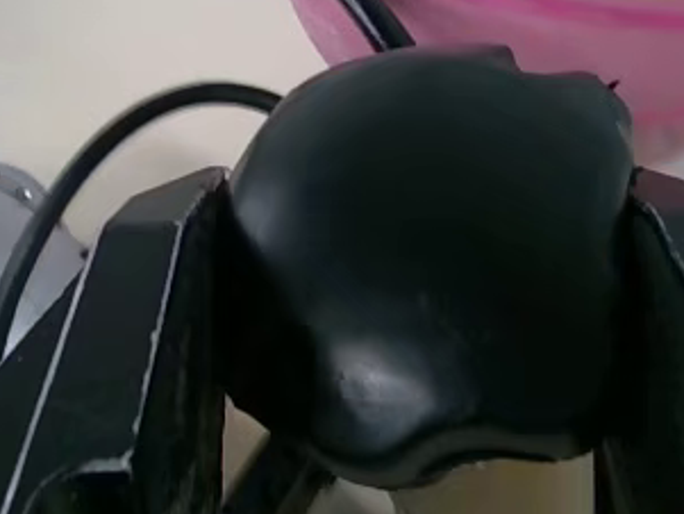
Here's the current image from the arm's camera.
Of the spot at 155,428 and the spot at 682,139, the more remote from the camera is the spot at 682,139.
The z-distance from the camera to the spot at 176,380 is 7.0 centimeters.
The Euclidean distance from the spot at 585,30 to the spot at 548,89 measures 14.4 centimeters.
The z-distance from the camera to the spot at 521,169 is 8.1 centimeters.
Relative to the camera, the spot at 342,328 sits at a depth of 7.6 centimeters.
